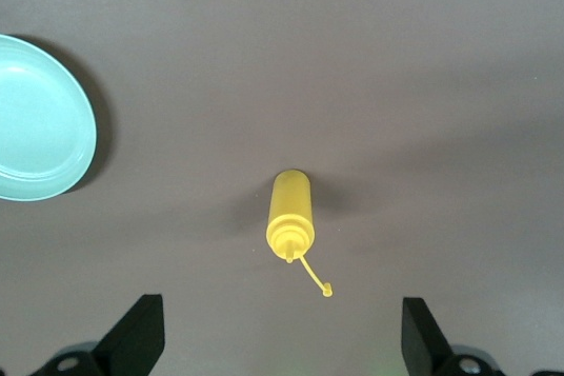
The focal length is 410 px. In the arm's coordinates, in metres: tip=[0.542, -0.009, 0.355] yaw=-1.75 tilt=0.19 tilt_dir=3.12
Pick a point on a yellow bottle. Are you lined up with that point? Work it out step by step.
Yellow bottle: at (290, 232)
Spot straight below the gripper: (291, 120)
Error right in the image ~ -0.003 m
Error up in the image ~ -0.080 m
Image right, in the arm's axes = (cos(yaw), sin(yaw)) = (cos(-1.75), sin(-1.75)) = (-0.178, -0.984)
Image up, in the arm's axes = (-sin(yaw), cos(yaw)) = (0.984, -0.178)
Move = error right * image right + error up * image up = -0.003 * (-0.178, -0.984) + (-0.080) * (0.984, -0.178) = (-0.078, 0.017) m
New position = tip + move = (0.542, -0.009) + (-0.078, 0.017) = (0.464, 0.008) m
Distance to move = sqrt((-0.078)**2 + 0.017**2) = 0.080 m
Lined up (within 0.02 m)? 0.080 >= 0.02, so no
